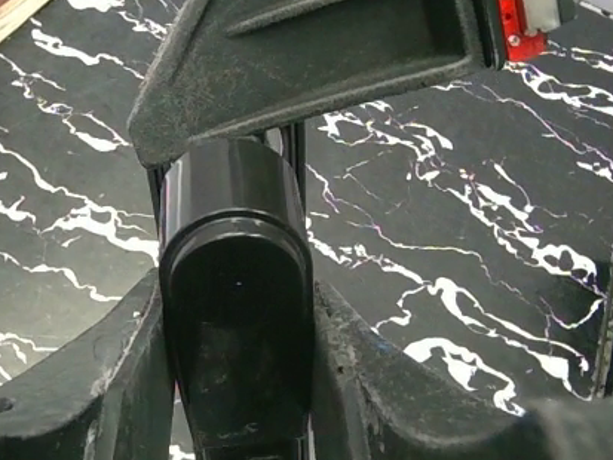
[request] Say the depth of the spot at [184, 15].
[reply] about 14.1 centimeters
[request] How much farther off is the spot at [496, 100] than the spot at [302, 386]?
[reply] about 37.6 centimeters
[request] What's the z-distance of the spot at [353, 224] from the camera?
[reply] about 41.4 centimeters
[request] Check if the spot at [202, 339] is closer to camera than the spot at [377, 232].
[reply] yes
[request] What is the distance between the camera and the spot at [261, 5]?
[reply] about 14.2 centimeters
